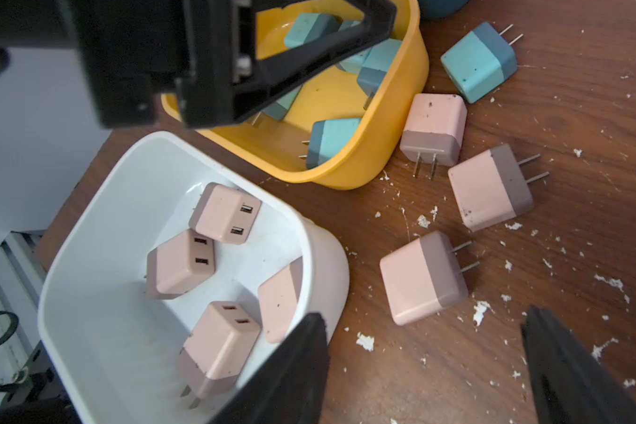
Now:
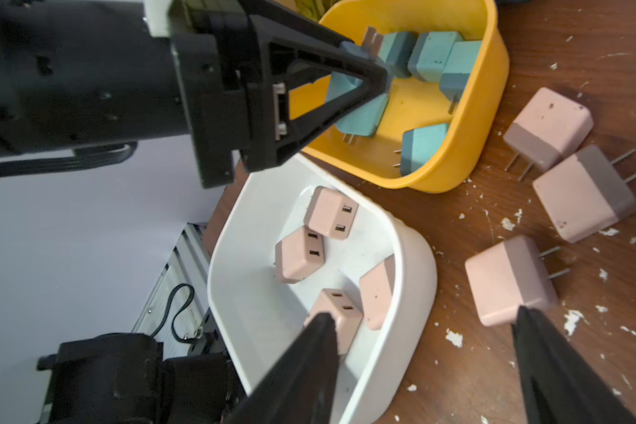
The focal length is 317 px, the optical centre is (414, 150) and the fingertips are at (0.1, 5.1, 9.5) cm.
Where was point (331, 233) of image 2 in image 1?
[225, 236]
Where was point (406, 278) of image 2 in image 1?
[315, 282]
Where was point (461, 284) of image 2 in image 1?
[374, 284]
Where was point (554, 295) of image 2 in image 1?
[465, 288]
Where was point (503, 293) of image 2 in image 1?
[418, 289]
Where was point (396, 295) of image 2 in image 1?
[302, 301]
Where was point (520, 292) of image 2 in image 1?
[433, 287]
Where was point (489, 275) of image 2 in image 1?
[405, 272]
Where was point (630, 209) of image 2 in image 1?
[529, 204]
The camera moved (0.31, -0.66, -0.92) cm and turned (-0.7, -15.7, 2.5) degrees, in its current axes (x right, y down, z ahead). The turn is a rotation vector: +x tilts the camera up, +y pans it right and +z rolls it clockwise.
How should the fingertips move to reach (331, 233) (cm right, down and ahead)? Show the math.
In image 1: (225, 236)
Lens distortion: small
Corrected for the turn = (225, 236) rotated by (0.7, 15.7, -2.5) degrees = (332, 228)
Disparity in y = 228 - 233 = -5 px, too small to triangulate
Depth by eye ~ 31.0 cm
Right of the camera ~ -8.2 cm
Down from the camera ~ 7.6 cm
Offset = (right, down, depth) - fingertips = (-8.2, 7.6, 31.0) - (0.1, 5.1, 9.5) = (-8.3, 2.5, 21.5) cm
If I closed now, would that point be between the fingertips? no
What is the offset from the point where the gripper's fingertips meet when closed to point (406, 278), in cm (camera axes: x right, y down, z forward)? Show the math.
In image 1: (315, 282)
Lens distortion: small
Corrected for the turn = (315, 282) rotated by (0.7, 15.7, -2.5) degrees = (411, 274)
Disparity in x = 411 - 406 = 5 px, too small to triangulate
Depth by eye ~ 20.8 cm
Right of the camera ~ -0.5 cm
Down from the camera ~ 7.9 cm
Offset = (right, down, depth) - fingertips = (-0.5, 7.9, 20.8) - (0.1, 5.1, 9.5) = (-0.6, 2.8, 11.3) cm
If I closed now, would that point be between the fingertips? no
